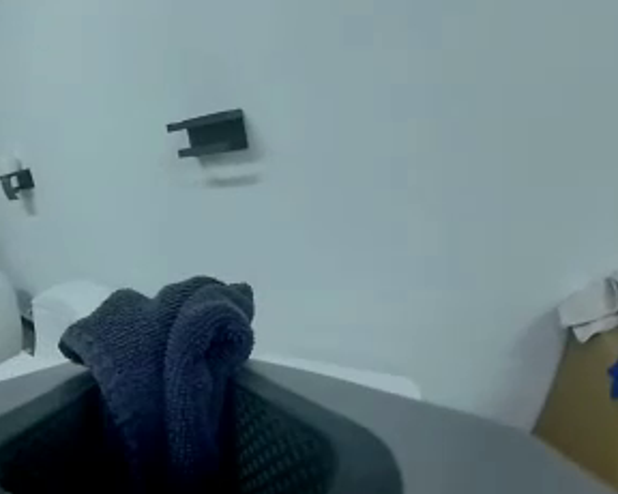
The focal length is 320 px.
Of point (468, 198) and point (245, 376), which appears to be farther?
point (468, 198)

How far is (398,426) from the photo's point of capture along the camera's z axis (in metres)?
0.074

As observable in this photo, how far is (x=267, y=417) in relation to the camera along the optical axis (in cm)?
8.4

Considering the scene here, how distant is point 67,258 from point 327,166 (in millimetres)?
1246

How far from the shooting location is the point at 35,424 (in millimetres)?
50

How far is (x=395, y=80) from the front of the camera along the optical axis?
0.628m

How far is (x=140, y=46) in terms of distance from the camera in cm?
71.0

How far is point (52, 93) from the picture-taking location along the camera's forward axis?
2.815 feet

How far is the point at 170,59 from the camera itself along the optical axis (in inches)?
27.96

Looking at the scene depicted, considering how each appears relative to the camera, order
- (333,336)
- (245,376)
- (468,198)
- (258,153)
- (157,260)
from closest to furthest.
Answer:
(245,376) → (468,198) → (258,153) → (333,336) → (157,260)

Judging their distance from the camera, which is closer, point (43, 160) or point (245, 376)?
point (245, 376)

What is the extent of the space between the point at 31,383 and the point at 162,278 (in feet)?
3.483

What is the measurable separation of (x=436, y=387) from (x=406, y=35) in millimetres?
814

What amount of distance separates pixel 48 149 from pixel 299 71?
108.7 cm

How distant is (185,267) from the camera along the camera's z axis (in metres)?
0.979

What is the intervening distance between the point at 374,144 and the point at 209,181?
428mm

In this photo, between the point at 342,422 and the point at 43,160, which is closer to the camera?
the point at 342,422

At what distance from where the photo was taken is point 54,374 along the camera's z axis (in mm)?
71

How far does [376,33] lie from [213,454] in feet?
2.347

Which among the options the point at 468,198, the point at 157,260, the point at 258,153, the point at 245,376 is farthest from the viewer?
the point at 157,260

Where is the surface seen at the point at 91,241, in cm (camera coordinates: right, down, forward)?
(-85.3, 0.1, 109.4)

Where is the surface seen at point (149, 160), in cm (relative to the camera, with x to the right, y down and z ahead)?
(-46.4, -25.9, 86.0)

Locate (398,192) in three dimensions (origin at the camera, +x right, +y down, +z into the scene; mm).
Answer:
(190, -111, 720)
